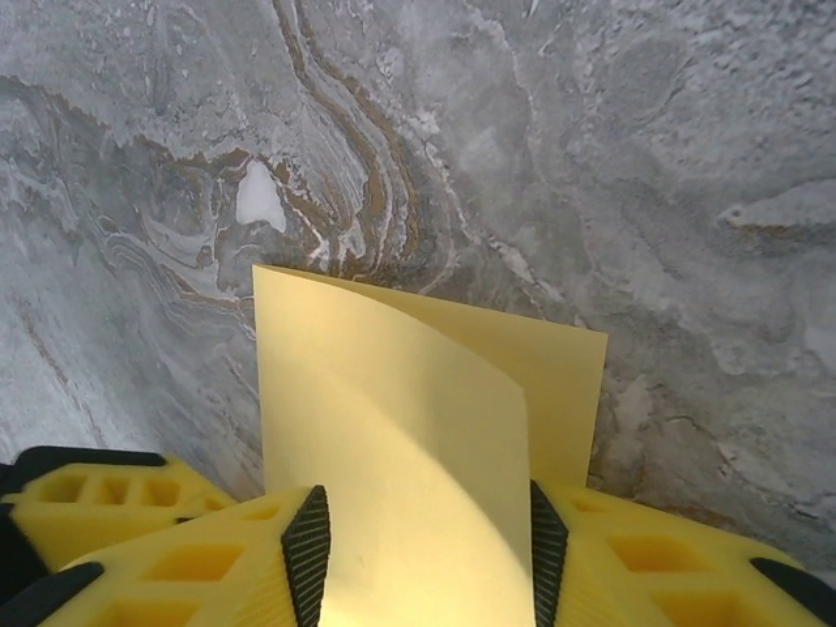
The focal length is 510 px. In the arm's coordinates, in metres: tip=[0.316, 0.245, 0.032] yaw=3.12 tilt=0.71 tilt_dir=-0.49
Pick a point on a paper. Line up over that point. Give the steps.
Paper: at (405, 401)
Going straight down, the gripper lands at: (464, 479)
Gap right in the picture ~ -0.015 m
Gap up in the picture ~ 0.014 m
Picture right, in the arm's axes = (cos(yaw), sin(yaw)) = (cos(3.12), sin(3.12)) = (-1.000, 0.022)
Picture up, in the arm's axes = (-sin(yaw), cos(yaw)) = (-0.022, -1.000)
Move = gap right * picture right + gap up * picture up = -0.015 * (-1.000, 0.022) + 0.014 * (-0.022, -1.000) = (0.015, -0.014) m
Target = tip + move = (0.316, 0.245) + (0.015, -0.014) = (0.331, 0.231) m
Distance to move = sqrt(0.015**2 + (-0.014)**2) = 0.021 m
Lined up already (within 0.02 m)? 0.021 >= 0.02, so no
